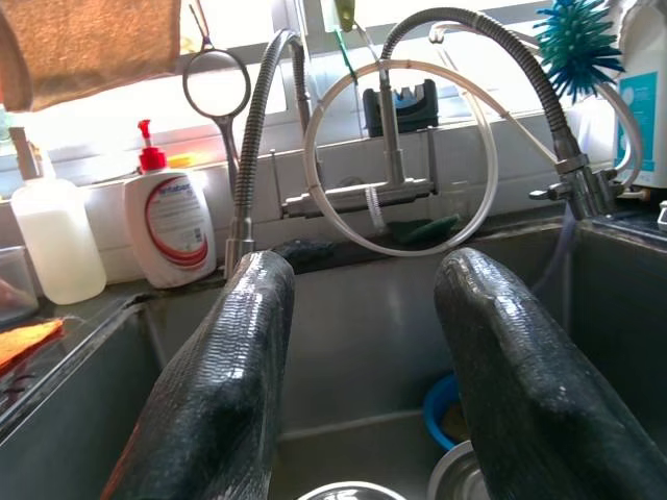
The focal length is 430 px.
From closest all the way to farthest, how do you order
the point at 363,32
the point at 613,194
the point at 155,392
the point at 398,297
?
the point at 155,392, the point at 613,194, the point at 363,32, the point at 398,297

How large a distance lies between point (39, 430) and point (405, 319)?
0.361 meters

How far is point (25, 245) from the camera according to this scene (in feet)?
1.591

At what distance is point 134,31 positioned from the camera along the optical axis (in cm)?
46.2

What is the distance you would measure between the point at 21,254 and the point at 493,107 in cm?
54.9

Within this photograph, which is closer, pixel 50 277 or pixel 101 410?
pixel 101 410

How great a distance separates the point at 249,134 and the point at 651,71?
40.1 centimetres

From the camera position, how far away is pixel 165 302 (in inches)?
18.39

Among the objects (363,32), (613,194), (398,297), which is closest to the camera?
(613,194)

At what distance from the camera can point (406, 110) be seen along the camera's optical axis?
0.507 metres

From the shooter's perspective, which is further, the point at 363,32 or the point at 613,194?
the point at 363,32

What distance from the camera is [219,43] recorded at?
1.586 feet

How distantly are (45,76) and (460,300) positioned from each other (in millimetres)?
547

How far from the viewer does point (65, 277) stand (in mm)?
475

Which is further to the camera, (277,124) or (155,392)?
(277,124)

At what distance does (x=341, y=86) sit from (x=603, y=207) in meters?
0.284

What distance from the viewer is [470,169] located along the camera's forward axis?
1.650ft

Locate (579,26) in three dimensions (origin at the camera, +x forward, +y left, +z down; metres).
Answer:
(0.333, -0.199, -0.183)

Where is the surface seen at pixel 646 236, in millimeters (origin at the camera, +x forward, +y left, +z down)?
(379, -288, -13)

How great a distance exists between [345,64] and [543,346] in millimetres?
435

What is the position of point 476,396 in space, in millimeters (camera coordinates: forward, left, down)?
(77, -27, 27)

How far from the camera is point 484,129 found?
19.76 inches

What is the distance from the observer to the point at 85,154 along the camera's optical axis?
556 mm
